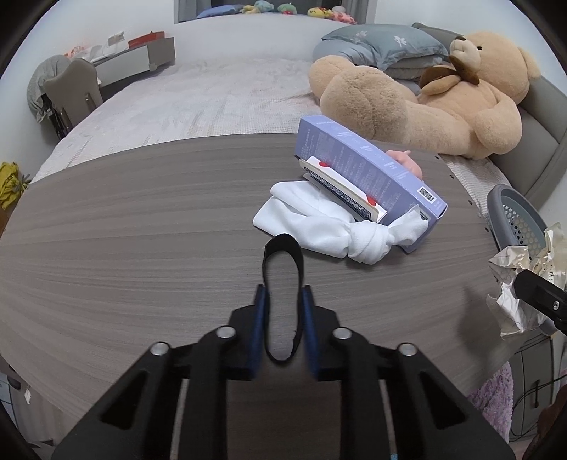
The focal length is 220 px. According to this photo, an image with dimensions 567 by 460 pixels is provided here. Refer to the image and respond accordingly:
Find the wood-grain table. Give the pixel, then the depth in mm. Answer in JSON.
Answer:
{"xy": [141, 230], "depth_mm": 152}

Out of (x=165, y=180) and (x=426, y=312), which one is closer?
(x=426, y=312)

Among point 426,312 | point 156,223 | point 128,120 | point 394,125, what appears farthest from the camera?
point 128,120

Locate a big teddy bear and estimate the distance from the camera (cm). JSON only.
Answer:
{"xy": [442, 105], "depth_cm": 49.3}

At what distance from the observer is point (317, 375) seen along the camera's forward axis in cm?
6.5

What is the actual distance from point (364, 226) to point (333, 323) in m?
0.074

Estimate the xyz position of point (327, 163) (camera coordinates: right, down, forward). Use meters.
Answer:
(0.039, -0.066, 0.186)

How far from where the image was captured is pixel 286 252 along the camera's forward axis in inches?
5.94

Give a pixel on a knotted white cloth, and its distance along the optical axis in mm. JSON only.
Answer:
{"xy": [319, 226], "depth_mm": 144}

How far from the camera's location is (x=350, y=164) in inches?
6.54

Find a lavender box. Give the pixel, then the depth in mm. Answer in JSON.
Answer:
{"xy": [372, 176], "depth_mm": 154}

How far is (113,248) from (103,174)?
0.445 ft

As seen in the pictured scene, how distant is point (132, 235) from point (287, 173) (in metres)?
0.151

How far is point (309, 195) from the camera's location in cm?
17.3

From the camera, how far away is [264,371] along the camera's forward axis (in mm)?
104

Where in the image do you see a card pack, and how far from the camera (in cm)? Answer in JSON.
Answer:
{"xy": [340, 191], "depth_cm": 16.8}

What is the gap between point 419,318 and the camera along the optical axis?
125 mm

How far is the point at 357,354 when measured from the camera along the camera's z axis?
0.214ft

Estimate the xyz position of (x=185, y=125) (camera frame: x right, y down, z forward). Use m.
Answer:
(-0.246, -0.281, 0.452)

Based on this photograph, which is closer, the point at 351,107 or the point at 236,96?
the point at 351,107

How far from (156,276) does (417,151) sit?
35.9 cm

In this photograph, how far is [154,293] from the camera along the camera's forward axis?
0.124 m
